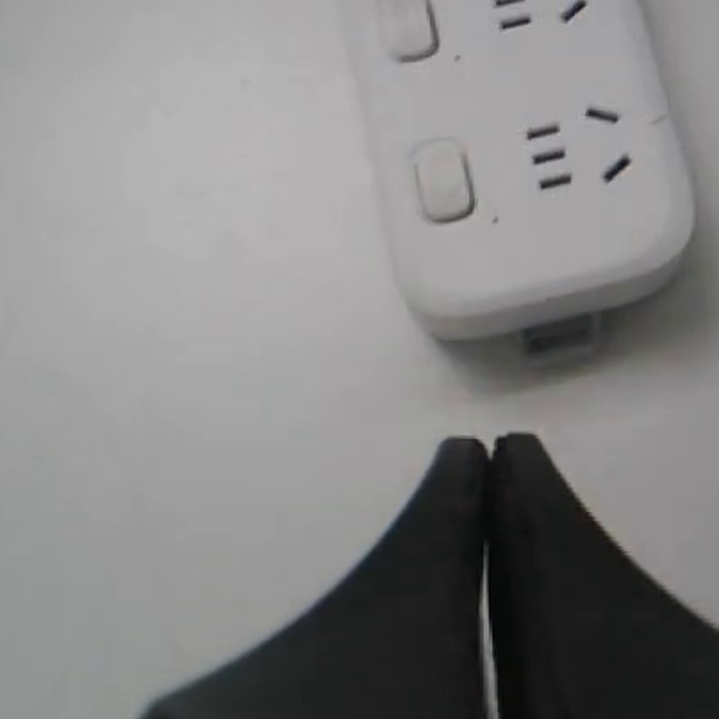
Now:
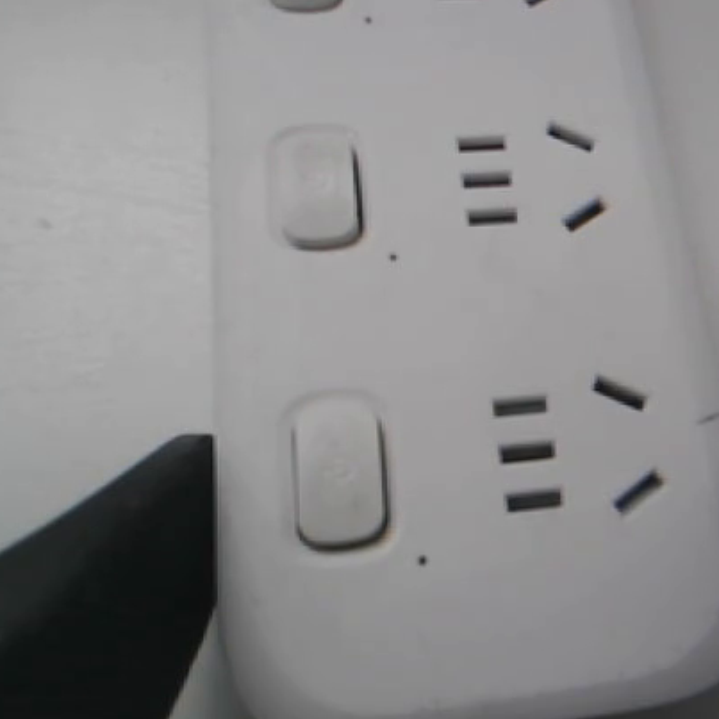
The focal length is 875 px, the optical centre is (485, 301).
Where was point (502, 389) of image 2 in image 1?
[531, 124]
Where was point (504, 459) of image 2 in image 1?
[535, 162]
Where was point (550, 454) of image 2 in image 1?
[562, 155]
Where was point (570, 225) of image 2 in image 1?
[564, 18]
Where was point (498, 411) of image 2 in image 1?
[530, 136]
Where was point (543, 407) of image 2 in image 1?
[556, 130]
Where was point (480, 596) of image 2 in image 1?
[529, 233]
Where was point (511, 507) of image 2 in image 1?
[542, 187]
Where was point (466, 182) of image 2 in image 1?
[498, 3]
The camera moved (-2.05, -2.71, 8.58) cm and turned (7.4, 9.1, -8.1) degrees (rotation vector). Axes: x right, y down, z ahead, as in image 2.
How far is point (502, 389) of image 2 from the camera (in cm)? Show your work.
Match in image 1: (531, 124)
Lens distortion: small
With the camera's turn undone = (531, 124) rotated by (-7.4, -9.1, 8.1) degrees = (409, 237)
Parallax in y = 237 − 389 = -152 px
Pixels from centre = 237 − 301 = -64 px
Depth = (focal length × move down − pixels from centre × move ahead) / parallax = (875 × (-2.71) − (-64) × 8.58) / (-152) = (-2371.25 − (-549.12)) / (-152) = -1822.13 / (-152) = 12.0 cm
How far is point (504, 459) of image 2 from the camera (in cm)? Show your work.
Match in image 1: (535, 162)
Lens distortion: small
With the camera's turn undone = (535, 162) rotated by (-7.4, -9.1, 8.1) degrees = (407, 274)
Parallax in y = 274 − 459 = -185 px
Pixels from centre = 274 − 301 = -27 px
Depth = (focal length × move down − pixels from centre × move ahead) / parallax = (875 × (-2.71) − (-27) × 8.58) / (-185) = (-2371.25 − (-231.66)) / (-185) = -2139.59 / (-185) = 11.6 cm
